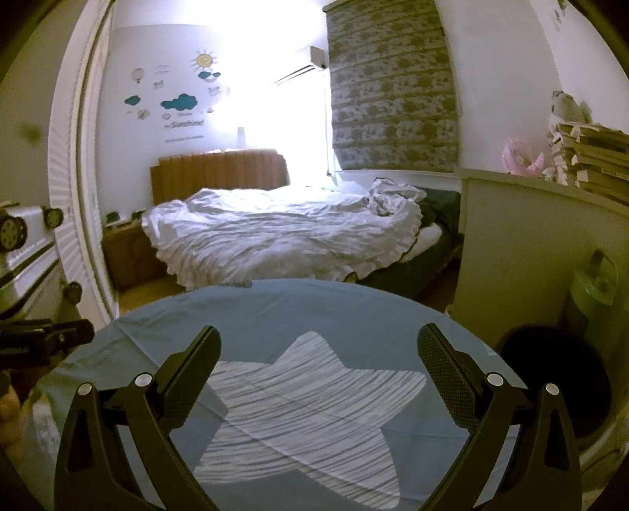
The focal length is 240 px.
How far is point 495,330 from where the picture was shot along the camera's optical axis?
0.566 meters

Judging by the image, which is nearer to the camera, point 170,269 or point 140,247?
point 170,269

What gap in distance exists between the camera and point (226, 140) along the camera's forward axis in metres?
2.335

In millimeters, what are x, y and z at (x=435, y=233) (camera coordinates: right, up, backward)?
(616, 151, -1161)

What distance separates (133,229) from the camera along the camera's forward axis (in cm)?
154.7

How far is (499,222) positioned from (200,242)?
1246 mm

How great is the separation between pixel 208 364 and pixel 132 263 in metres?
2.105

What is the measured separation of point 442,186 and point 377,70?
47.05 inches

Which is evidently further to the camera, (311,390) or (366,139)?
(366,139)

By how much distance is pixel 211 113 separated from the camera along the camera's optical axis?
211.2 cm

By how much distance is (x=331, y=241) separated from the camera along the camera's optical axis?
0.808 meters

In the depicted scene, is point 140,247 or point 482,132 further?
point 140,247

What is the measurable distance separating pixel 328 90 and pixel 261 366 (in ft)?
8.575

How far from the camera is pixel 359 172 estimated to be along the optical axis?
83.90 inches

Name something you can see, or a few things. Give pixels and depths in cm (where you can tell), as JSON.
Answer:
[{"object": "star", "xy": [315, 393], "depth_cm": 20.6}, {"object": "pale green lidded bin", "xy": [594, 291]}, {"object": "dark round bin", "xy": [558, 377]}]

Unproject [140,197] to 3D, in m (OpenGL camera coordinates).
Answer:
(-1.714, 0.630, -1.857)

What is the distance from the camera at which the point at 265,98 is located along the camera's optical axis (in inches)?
96.48

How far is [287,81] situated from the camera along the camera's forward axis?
91.74 inches
